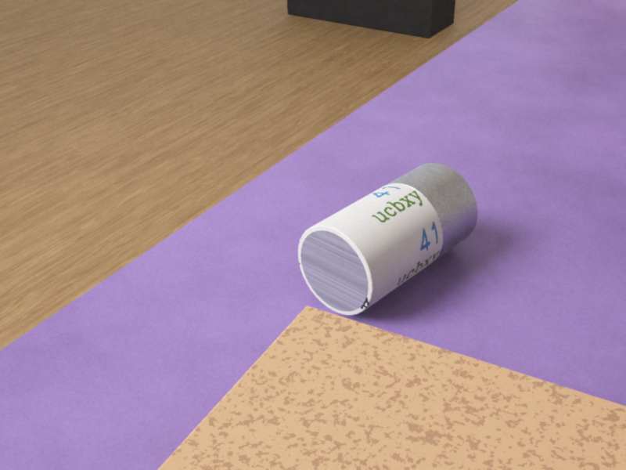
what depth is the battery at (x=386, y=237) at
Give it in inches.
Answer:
It's 8.1 inches away.
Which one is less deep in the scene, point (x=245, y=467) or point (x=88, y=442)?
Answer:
Point (x=245, y=467) is the nearer one.
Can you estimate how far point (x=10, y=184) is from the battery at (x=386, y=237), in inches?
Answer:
Roughly 68.1 inches.
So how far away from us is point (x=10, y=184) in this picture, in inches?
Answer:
70.3 inches from the camera.
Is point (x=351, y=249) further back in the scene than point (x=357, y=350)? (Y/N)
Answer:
Y.
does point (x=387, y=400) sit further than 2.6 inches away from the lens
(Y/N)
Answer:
Y.
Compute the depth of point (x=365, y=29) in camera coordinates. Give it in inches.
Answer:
About 109.5 inches.
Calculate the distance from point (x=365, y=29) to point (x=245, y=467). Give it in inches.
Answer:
Roughly 108.6 inches.
